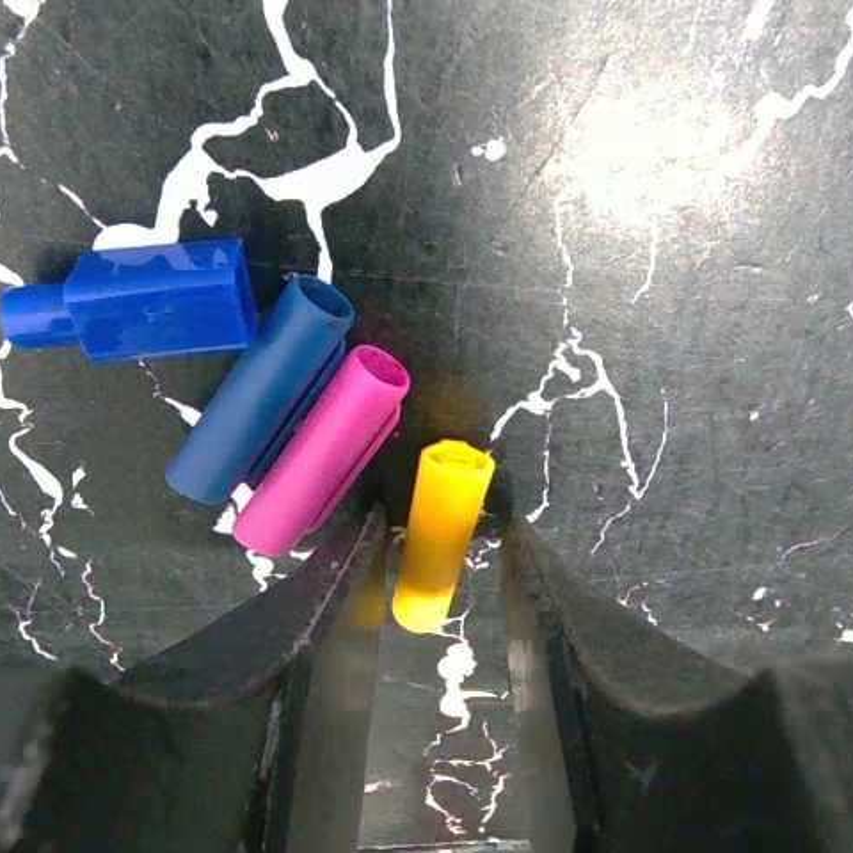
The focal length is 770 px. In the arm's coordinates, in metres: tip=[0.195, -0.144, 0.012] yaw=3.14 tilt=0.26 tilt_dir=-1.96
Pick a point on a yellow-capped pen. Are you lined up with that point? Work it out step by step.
Yellow-capped pen: pixel (455, 470)
Spot straight below the gripper: (440, 530)
Gap right in the picture ≈ 0.003 m
Gap up in the picture ≈ 0.022 m
Picture right, in the arm's axes = (cos(yaw), sin(yaw)) = (cos(3.14), sin(3.14)) = (-1.000, 0.002)
Picture up, in the arm's axes = (-sin(yaw), cos(yaw)) = (-0.002, -1.000)
Move = gap right * picture right + gap up * picture up = 0.003 * (-1.000, 0.002) + 0.022 * (-0.002, -1.000) = (-0.003, -0.022) m
Goal = tip + move = (0.195, -0.144) + (-0.003, -0.022) = (0.192, -0.166) m
Distance to move = sqrt((-0.003)^2 + (-0.022)^2) = 0.022 m
Lined up (within 0.02 m)? 0.022 >= 0.02, so no
